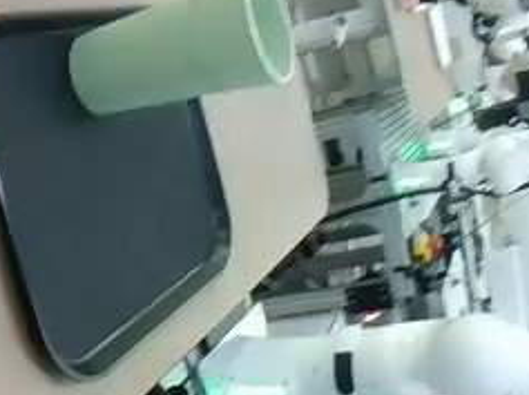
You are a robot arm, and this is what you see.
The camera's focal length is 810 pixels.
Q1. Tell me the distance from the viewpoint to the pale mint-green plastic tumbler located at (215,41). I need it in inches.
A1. 22 inches

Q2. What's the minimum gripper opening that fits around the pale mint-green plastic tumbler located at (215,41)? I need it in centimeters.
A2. 7 centimeters

